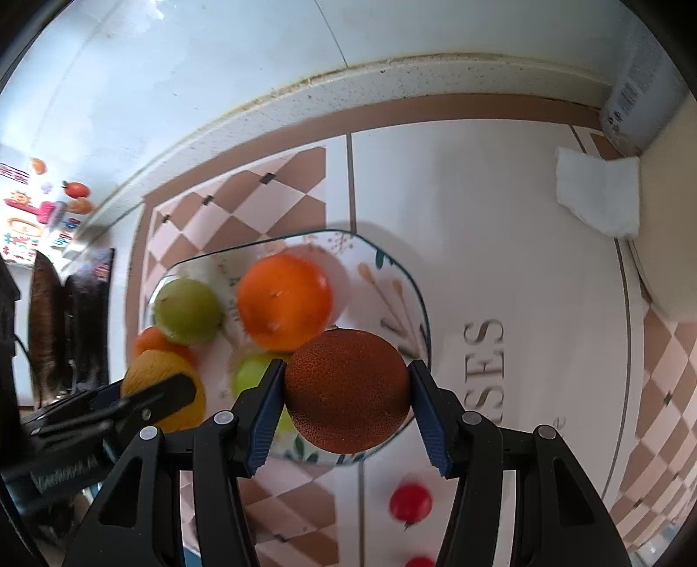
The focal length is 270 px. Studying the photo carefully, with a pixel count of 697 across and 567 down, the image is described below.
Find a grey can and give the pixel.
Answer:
(641, 96)

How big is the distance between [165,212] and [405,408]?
0.360 m

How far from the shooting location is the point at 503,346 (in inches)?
6.18

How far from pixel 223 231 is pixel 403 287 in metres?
0.188

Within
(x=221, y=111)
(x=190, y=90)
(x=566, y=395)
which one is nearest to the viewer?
(x=566, y=395)

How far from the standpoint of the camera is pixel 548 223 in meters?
0.155

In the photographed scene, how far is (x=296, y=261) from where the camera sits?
0.514 feet

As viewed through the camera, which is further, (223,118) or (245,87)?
(223,118)

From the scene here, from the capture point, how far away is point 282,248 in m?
0.189

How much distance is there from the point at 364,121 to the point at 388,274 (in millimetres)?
157

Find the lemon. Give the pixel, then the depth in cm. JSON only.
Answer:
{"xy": [161, 367], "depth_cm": 13.4}

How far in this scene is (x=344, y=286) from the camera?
0.604 feet

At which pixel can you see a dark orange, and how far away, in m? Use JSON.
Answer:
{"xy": [348, 374], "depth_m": 0.093}

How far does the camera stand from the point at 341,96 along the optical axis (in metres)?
0.202

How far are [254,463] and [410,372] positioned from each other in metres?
0.070

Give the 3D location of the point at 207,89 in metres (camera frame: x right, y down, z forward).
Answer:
(-0.134, -0.198, 0.175)

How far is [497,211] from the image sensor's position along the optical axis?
169mm

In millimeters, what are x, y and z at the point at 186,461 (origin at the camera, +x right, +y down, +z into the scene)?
(-47, 49, 57)

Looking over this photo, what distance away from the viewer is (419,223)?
0.186m

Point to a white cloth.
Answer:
(596,200)

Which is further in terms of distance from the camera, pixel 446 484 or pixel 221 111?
pixel 221 111
